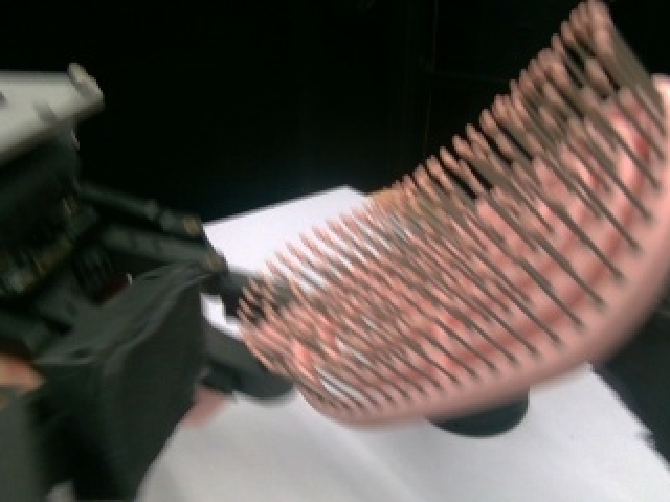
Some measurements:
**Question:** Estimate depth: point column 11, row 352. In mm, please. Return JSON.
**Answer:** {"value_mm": 145}

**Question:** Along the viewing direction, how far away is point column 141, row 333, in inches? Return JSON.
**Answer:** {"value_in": 2.8}

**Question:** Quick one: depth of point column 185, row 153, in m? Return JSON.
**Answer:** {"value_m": 1.159}

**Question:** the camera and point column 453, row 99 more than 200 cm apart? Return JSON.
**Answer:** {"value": false}

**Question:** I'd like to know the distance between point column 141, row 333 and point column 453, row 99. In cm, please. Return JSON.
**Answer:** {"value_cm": 159.9}

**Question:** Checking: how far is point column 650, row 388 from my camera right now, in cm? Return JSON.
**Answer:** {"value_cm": 7.1}

